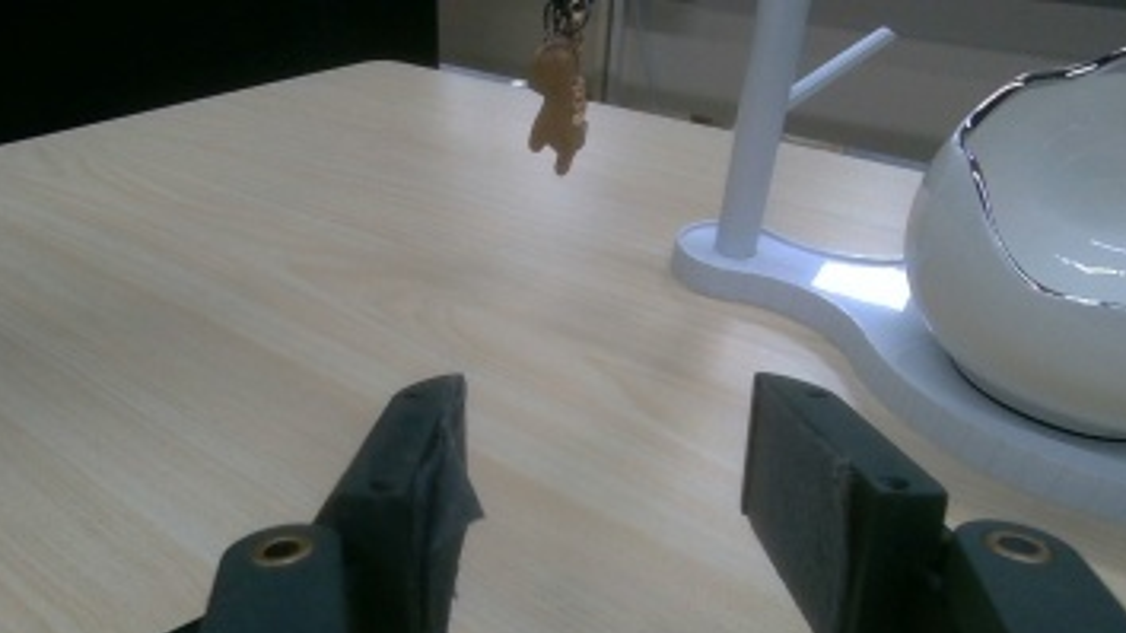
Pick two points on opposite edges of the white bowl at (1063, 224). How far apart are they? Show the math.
Physical size ≈ 12.3 cm
Edge pixels: (1063, 71), (1063, 427)
Size in the image = 427 − 71 = 356 px
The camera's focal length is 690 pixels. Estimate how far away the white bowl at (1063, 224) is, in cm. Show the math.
Distance = focal length × physical size / size in the image = 690 × 12.3 / 356 = 23.8 cm
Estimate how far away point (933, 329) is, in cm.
23.8
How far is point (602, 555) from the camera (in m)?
0.196
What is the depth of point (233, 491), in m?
0.214
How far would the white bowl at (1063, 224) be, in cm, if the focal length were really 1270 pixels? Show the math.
Distance = focal length × physical size / size in the image = 1270 × 12.3 / 356 = 43.9 cm
